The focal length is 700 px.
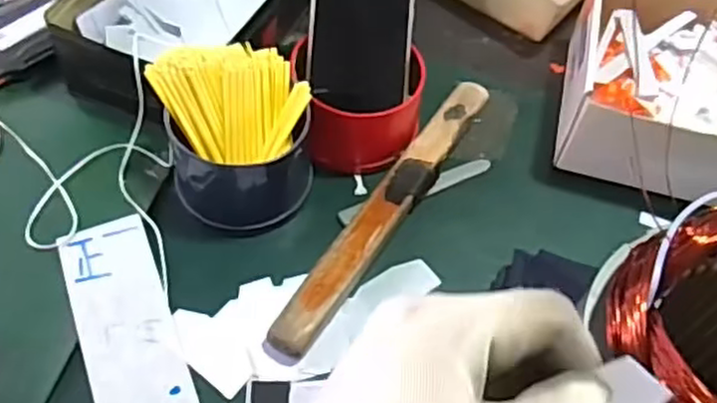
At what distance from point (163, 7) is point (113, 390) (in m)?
0.33

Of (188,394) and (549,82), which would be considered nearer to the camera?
(188,394)

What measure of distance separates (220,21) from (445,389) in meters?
0.44

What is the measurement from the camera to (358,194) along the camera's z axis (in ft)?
1.75

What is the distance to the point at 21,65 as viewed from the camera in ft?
1.91

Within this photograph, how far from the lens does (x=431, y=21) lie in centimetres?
65.3

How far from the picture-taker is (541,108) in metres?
0.59

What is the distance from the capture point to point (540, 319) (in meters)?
0.24

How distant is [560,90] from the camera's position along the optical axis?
0.61 metres

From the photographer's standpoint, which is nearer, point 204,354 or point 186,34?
point 204,354

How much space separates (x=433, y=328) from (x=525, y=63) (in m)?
0.45

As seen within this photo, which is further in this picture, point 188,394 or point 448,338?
point 188,394

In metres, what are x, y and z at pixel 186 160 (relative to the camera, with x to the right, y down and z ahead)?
(-0.116, -0.028, 0.471)

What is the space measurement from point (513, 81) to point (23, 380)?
0.44 meters

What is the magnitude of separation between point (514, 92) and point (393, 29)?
0.13m

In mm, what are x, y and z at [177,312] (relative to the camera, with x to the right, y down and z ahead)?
(-121, 74, 464)

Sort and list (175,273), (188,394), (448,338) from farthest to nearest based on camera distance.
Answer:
(175,273), (188,394), (448,338)

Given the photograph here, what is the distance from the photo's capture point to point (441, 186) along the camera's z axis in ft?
1.79

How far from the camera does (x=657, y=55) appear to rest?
56.5 centimetres

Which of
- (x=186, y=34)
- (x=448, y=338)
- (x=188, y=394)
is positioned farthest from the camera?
(x=186, y=34)

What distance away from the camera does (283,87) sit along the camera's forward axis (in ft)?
1.62

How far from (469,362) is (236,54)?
0.33m

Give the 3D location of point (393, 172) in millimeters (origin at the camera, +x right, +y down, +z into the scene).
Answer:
(26, -22, 513)
